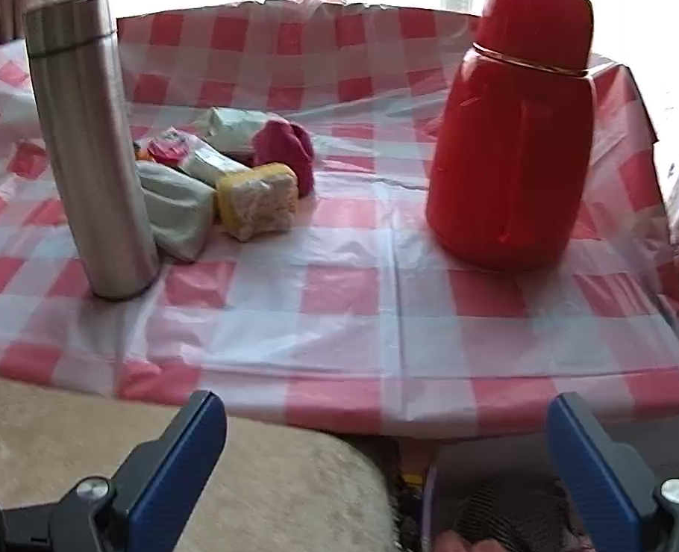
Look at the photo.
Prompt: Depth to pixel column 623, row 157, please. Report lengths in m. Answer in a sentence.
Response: I'd say 0.363 m.

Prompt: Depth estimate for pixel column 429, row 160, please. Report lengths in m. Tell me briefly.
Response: About 0.513 m from the camera.

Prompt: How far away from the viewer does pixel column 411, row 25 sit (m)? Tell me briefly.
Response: 0.614 m.

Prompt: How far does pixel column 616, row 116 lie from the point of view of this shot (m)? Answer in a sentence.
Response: I'd estimate 0.371 m.

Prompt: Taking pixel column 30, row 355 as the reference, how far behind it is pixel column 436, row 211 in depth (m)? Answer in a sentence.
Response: Depth difference is 0.096 m.

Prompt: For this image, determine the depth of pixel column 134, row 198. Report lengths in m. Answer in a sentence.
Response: I'd estimate 0.297 m.

